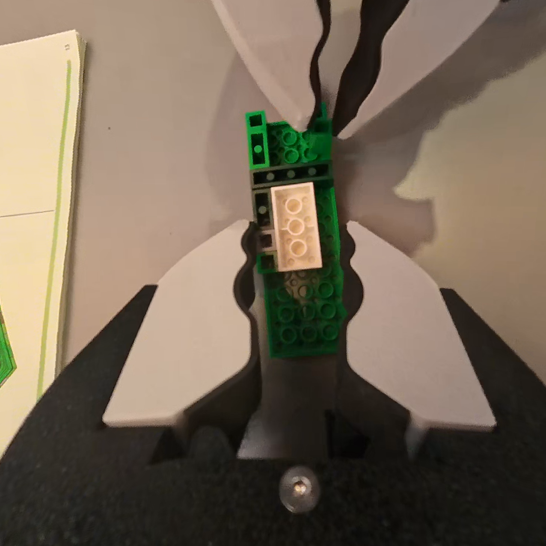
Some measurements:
Looking at this photo, what's the depth of the spot at <87, 338> (centimetres)? Answer in a sentence.
Answer: That's 16cm.
How far from the camera would you say the spot at <540, 46> is (centimetres)? Answer in a sentence.
Answer: It's roughly 14cm from the lens.
please estimate depth for the spot at <415, 315>
Measure in centimetres. Tell me briefly.
Answer: 8cm from the camera.
